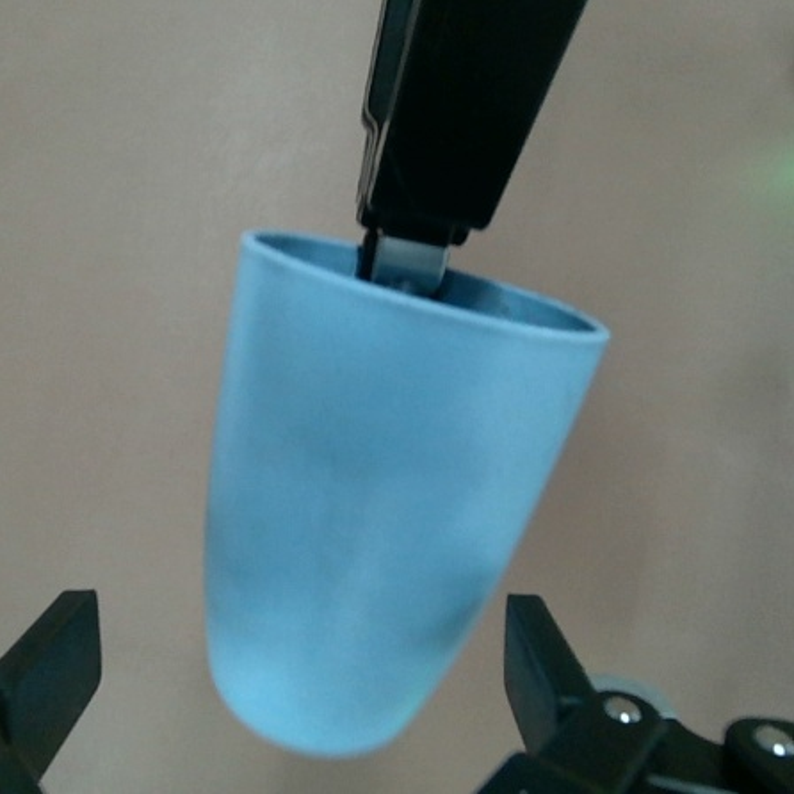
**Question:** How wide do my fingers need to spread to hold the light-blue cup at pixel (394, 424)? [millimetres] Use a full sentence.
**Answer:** To fit around the light-blue cup at pixel (394, 424), the fingers should spread 82 mm.

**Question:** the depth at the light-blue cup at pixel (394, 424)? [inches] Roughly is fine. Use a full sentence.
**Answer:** The estimated depth of the light-blue cup at pixel (394, 424) from the camera is 6 in.

